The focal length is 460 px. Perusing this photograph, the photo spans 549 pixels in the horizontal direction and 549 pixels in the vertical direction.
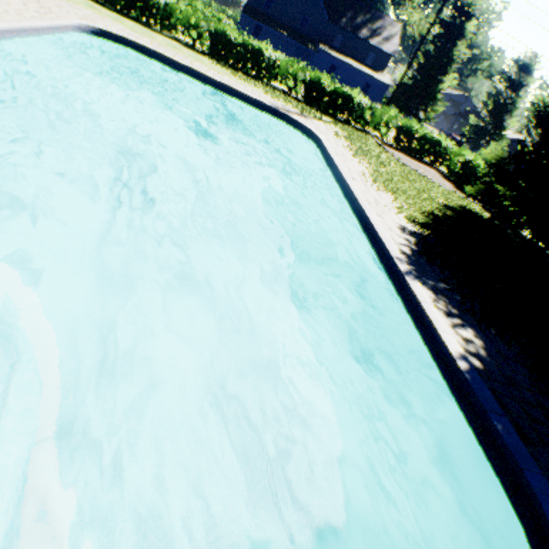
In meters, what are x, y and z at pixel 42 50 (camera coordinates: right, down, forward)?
(-7.16, -6.96, 13.81)

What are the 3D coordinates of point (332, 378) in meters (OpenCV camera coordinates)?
(1.15, 1.98, 9.03)

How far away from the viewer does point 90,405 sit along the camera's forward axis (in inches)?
238

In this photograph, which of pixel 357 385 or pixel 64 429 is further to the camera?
pixel 357 385

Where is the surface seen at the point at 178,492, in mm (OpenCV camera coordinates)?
(-1097, 2502, 5552)

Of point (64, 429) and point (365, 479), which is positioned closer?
point (64, 429)

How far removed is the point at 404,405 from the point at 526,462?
7.86 ft

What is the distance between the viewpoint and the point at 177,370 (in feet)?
24.0

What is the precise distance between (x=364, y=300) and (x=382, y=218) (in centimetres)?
280

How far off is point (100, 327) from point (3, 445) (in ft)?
8.91

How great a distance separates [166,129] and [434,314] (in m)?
15.9

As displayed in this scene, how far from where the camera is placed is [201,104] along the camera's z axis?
19356 mm

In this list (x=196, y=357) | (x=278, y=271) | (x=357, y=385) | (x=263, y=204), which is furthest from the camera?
(x=263, y=204)

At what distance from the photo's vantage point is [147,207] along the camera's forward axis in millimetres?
12159

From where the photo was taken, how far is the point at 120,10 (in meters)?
23.9

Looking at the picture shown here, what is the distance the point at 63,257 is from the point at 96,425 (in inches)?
152

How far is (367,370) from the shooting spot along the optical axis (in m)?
8.97

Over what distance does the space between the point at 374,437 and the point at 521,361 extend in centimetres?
283

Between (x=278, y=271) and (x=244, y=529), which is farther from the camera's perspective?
(x=278, y=271)

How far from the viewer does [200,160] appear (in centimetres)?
1862

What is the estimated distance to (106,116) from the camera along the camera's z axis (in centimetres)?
1812

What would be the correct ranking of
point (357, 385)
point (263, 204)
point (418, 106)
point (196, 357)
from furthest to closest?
point (418, 106) → point (263, 204) → point (357, 385) → point (196, 357)

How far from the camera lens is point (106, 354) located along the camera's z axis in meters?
6.92
